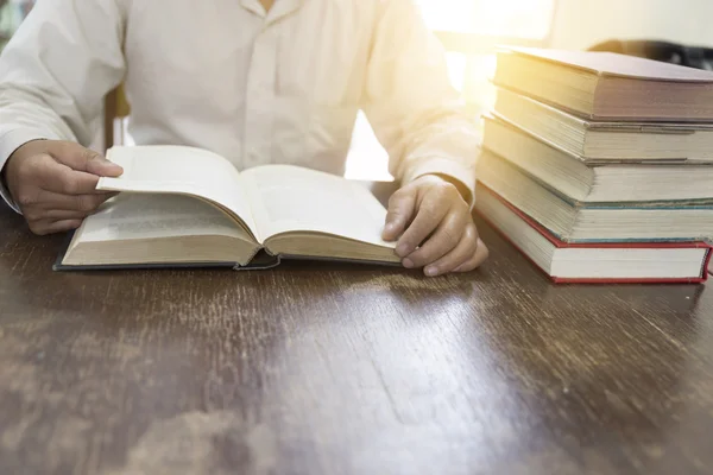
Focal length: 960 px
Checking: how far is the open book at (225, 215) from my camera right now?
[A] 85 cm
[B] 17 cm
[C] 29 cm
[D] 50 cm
[A]
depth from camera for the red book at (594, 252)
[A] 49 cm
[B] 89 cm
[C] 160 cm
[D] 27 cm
[B]
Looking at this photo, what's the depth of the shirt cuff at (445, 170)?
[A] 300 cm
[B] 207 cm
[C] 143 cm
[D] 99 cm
[D]
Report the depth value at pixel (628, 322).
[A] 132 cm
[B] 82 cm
[B]
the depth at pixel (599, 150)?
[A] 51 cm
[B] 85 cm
[B]
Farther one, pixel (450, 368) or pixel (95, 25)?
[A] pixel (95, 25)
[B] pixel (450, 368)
[A]
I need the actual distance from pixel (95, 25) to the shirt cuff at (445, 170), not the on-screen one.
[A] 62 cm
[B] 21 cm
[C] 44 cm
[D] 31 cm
[C]
